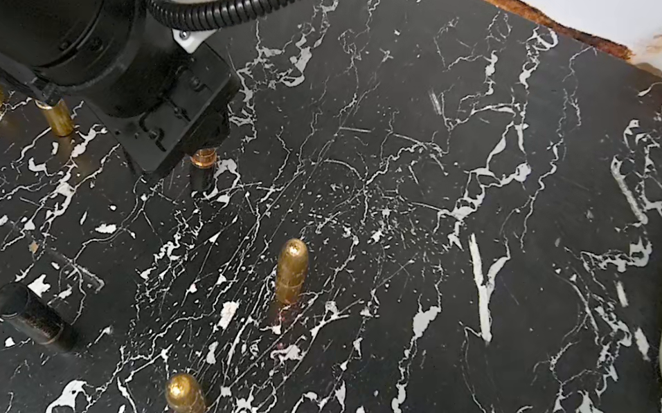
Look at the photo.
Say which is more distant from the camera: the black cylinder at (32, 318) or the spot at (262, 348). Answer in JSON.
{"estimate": "spot at (262, 348)"}

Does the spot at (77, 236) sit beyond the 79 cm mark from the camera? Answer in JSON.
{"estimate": false}

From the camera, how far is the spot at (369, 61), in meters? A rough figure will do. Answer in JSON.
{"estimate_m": 0.46}

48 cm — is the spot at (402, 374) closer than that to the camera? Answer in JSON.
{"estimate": true}

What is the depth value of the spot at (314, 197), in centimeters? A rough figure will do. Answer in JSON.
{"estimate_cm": 38}

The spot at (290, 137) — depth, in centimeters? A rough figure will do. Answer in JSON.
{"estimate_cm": 40}

